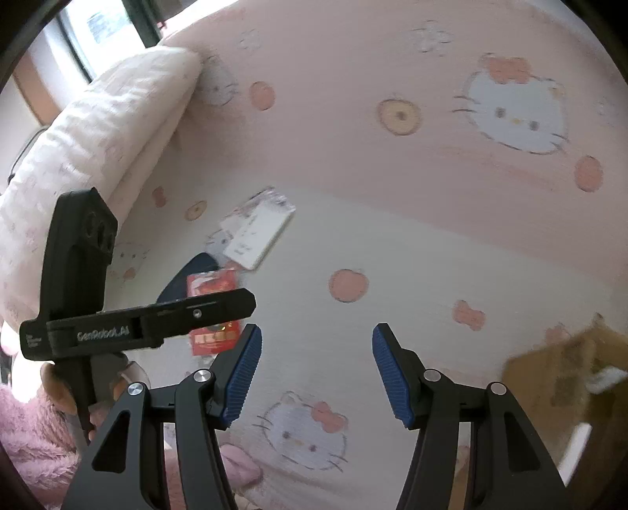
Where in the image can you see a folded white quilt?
(98, 130)

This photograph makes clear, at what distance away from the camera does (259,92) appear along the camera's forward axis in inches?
14.45

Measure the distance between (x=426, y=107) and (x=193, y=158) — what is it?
1.815 ft

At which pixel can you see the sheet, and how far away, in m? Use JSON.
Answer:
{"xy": [393, 118], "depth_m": 0.309}

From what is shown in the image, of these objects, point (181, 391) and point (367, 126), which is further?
point (367, 126)

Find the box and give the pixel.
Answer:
[565, 373]

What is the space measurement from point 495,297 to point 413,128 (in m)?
0.284

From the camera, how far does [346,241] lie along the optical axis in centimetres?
38.7

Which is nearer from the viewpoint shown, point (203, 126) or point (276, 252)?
point (276, 252)

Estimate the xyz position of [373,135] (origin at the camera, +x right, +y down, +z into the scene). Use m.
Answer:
(0.093, -0.207, 0.344)

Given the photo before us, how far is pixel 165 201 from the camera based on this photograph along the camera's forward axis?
52.6 centimetres

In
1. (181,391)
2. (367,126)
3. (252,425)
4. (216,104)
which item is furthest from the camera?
(216,104)

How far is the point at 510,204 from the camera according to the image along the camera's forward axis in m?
0.291

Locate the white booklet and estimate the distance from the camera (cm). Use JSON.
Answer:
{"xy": [257, 232], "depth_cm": 41.9}

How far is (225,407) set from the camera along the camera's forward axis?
2.66 inches

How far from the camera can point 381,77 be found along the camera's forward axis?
0.268 metres

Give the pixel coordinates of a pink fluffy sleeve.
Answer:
(28,443)

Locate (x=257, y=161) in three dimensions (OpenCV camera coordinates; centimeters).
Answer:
(-12.8, -22.5, 48.6)

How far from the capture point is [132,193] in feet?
1.244

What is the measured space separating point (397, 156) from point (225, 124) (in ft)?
1.245

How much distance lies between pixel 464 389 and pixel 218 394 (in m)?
0.091

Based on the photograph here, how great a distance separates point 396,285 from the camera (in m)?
0.337

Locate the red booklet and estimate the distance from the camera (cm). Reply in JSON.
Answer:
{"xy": [217, 338], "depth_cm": 33.5}
